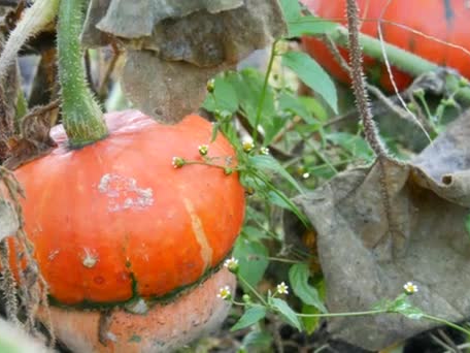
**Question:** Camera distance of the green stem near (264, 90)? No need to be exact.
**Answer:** 117cm.

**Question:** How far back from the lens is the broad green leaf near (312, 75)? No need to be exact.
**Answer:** 113cm.

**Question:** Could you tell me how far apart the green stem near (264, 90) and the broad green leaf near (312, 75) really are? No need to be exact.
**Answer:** 5cm.

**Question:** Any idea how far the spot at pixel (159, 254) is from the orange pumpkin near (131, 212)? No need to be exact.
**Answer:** 3cm.

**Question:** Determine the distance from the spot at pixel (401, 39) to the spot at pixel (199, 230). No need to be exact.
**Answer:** 39cm.

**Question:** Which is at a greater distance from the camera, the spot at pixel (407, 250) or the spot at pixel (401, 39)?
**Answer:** The spot at pixel (401, 39).

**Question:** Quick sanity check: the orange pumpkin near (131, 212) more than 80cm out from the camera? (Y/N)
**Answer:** Y.

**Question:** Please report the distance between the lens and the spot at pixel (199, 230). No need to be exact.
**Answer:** 103cm.

